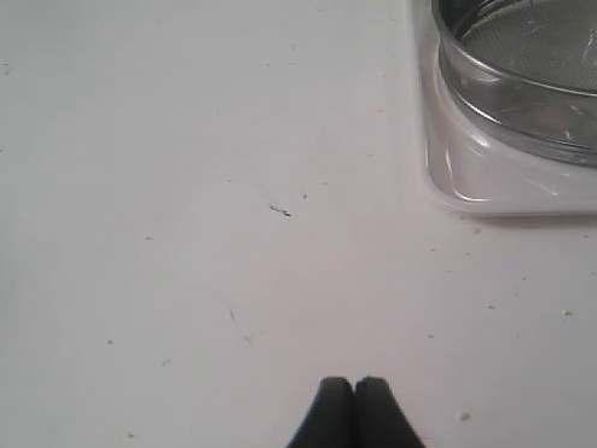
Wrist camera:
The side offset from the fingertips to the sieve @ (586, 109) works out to eleven centimetres right.
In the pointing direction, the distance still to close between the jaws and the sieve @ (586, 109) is nineteen centimetres.
